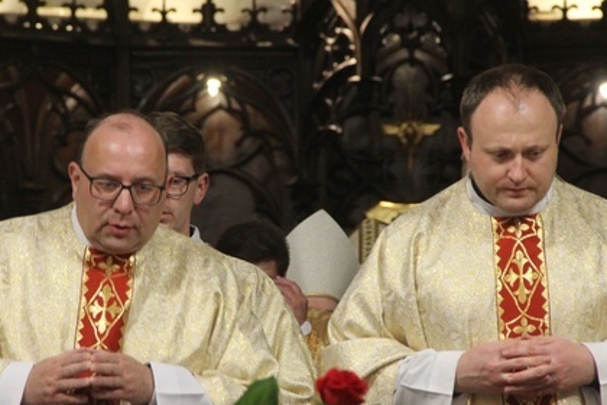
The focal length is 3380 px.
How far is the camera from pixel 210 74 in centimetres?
1759

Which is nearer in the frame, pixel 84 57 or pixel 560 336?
pixel 560 336

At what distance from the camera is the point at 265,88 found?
17.7 meters

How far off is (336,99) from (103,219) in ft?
27.6

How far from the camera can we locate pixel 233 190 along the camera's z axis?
1786cm

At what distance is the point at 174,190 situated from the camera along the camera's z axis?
1062 cm

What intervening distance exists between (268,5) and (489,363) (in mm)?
10573

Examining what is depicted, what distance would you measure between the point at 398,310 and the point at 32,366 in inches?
42.3

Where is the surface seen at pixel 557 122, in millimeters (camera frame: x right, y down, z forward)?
(646, -204, 8609)

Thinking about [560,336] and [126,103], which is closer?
[560,336]

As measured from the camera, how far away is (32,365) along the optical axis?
8.28 meters

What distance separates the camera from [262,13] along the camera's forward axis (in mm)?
18517

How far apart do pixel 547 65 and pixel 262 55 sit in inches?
59.1

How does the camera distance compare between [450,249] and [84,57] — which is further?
[84,57]

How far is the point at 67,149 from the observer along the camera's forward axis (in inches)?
683

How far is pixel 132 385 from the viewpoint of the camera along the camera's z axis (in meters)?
8.18

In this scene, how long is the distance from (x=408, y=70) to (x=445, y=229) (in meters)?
8.25

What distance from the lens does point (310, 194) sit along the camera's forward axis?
17179mm

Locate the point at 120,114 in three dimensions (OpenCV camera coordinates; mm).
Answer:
(-477, -228, 8799)

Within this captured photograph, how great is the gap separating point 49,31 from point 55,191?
0.84 metres

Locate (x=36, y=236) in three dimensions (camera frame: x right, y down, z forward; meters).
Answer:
(-0.72, 0.09, 9.07)
